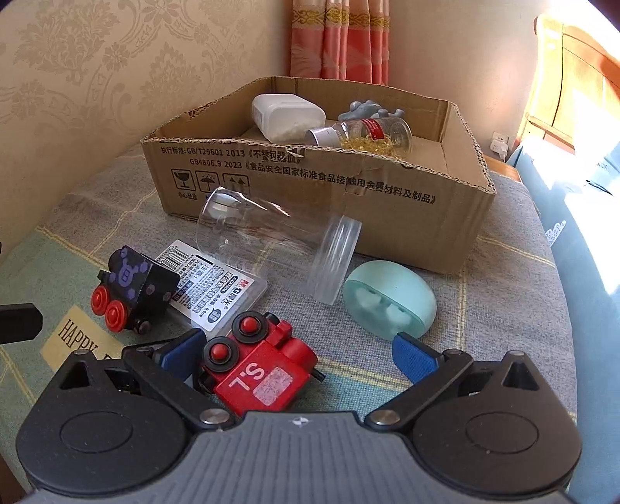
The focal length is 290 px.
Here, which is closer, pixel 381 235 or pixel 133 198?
pixel 381 235

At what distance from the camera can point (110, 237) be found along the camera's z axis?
227mm

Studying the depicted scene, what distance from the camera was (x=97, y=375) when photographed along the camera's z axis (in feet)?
0.210

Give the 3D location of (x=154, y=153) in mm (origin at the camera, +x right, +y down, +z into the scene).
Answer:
(-111, -86, 189)

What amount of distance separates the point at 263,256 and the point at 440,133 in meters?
0.309

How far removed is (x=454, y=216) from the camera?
15.0cm

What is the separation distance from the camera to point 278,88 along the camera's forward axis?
347mm

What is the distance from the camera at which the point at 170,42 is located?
33.6cm

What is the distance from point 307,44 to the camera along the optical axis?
642 millimetres

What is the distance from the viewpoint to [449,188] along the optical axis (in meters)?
0.139

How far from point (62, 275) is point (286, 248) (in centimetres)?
21.0

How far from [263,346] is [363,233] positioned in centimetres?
9.9

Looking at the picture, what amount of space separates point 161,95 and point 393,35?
3.616 ft

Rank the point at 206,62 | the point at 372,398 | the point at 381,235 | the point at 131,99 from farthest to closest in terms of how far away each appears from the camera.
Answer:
1. the point at 206,62
2. the point at 131,99
3. the point at 381,235
4. the point at 372,398

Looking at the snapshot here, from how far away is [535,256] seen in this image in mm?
211

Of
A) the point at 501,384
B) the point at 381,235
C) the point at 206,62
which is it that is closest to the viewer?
the point at 501,384

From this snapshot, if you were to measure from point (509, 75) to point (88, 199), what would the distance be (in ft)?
4.957

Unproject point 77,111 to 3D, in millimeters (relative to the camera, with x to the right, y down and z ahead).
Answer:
(-285, -199, 247)

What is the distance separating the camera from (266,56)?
612 millimetres

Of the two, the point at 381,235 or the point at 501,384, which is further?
the point at 381,235

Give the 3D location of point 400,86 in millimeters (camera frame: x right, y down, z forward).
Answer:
(465, -821, 1080)

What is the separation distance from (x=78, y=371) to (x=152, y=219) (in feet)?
0.648

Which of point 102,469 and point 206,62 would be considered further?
point 206,62
